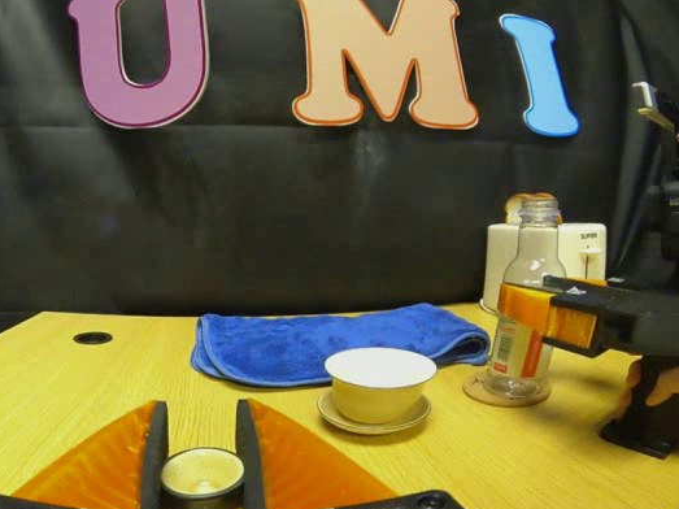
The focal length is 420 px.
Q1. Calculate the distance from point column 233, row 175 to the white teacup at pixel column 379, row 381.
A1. Best guess: 43.6 cm.

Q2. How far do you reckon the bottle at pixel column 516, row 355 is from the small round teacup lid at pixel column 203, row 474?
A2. Best guess: 30.0 cm.

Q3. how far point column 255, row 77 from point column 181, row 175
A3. It's about 21.4 cm.

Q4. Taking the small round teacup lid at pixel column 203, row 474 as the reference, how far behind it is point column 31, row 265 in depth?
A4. 42.9 cm farther.

